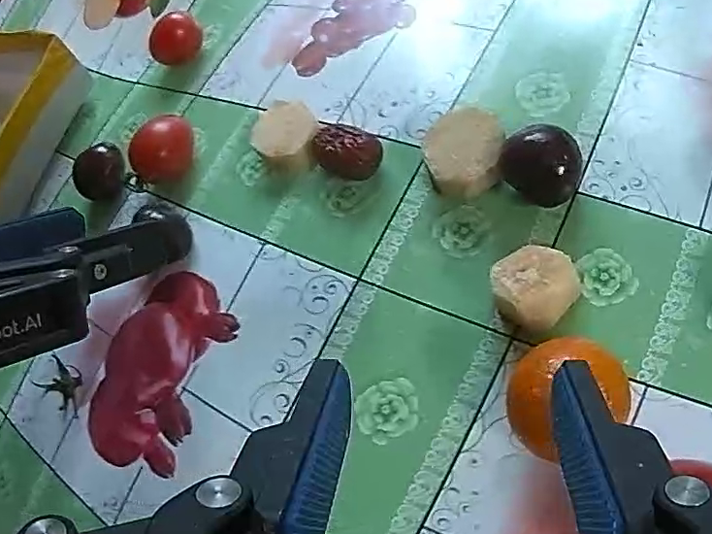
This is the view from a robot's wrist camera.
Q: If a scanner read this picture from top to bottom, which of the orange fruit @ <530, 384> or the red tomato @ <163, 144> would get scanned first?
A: the red tomato
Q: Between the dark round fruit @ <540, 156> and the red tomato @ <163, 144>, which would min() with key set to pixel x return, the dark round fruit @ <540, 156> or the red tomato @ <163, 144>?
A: the red tomato
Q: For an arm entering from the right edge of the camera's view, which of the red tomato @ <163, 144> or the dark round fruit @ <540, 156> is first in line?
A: the dark round fruit
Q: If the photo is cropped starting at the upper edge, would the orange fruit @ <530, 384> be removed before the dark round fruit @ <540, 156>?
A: no
